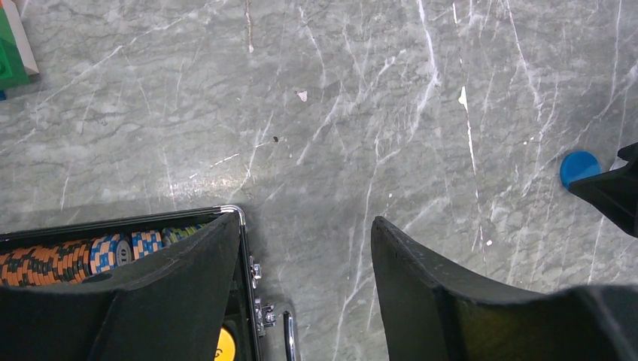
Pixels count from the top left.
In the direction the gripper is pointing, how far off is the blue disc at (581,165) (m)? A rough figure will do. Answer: Estimated 0.17 m.
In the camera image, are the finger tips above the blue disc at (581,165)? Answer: No.
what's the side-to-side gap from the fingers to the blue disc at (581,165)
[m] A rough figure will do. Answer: It comes to 0.31 m right.
